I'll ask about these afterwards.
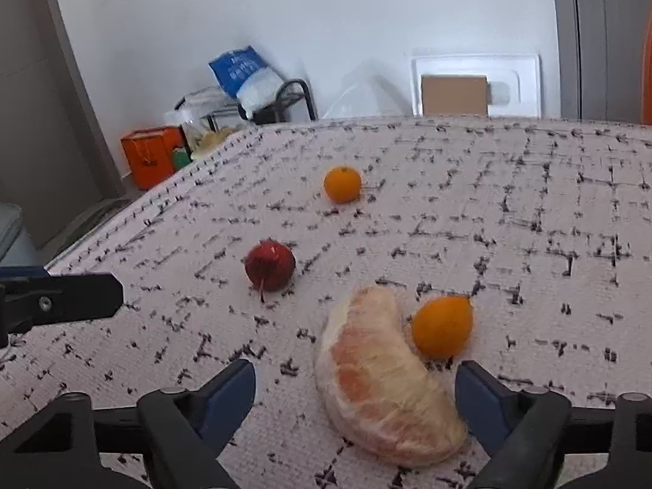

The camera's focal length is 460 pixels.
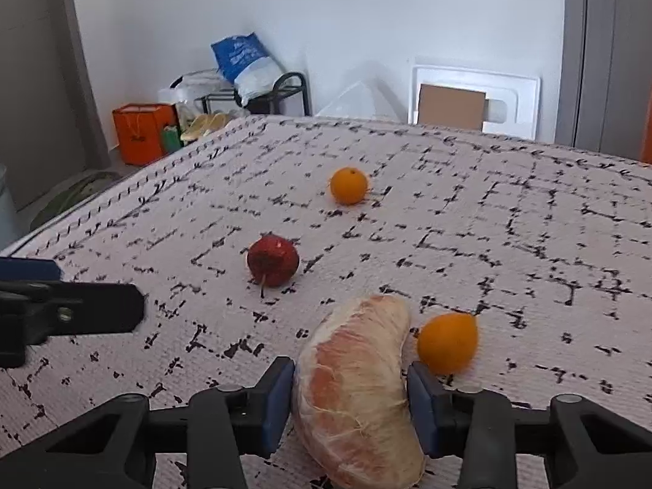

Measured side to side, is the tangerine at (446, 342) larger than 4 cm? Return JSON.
{"value": false}

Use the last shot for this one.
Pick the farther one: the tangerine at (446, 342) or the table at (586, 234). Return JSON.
{"value": "table"}

